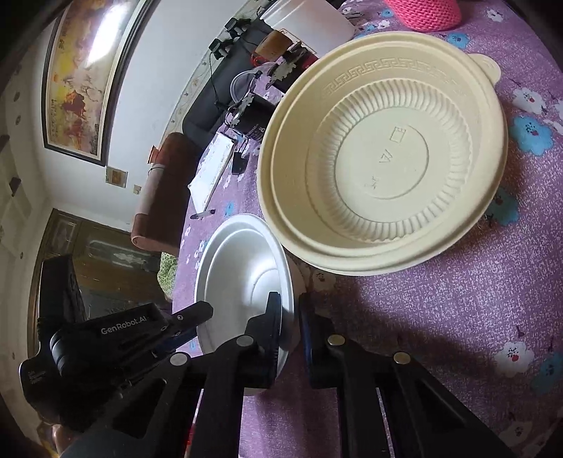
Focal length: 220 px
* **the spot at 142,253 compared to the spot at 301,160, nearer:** the spot at 301,160
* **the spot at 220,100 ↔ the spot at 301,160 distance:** 134 cm
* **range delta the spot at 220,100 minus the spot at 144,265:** -167 cm
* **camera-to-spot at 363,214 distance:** 13 cm
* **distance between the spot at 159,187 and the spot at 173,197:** 12 cm
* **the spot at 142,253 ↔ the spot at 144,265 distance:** 19 cm
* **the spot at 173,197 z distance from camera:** 132 cm
